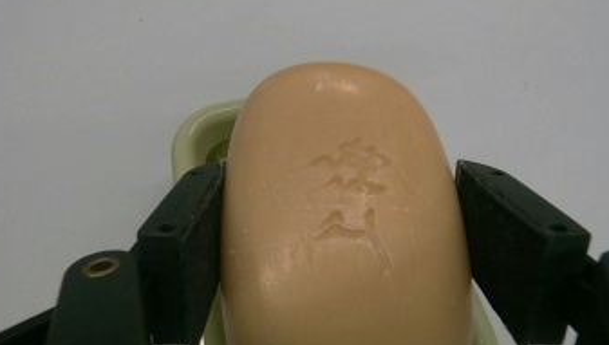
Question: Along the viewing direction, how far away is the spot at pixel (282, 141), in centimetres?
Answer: Somewhere near 8.8cm.

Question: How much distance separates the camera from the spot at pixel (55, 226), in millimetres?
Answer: Roughly 161mm.

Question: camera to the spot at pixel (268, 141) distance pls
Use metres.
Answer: 0.089m.

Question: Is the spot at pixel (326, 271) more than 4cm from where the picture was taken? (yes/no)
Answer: yes

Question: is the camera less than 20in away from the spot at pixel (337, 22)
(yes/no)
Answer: yes

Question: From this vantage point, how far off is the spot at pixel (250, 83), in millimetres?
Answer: Maybe 200mm.

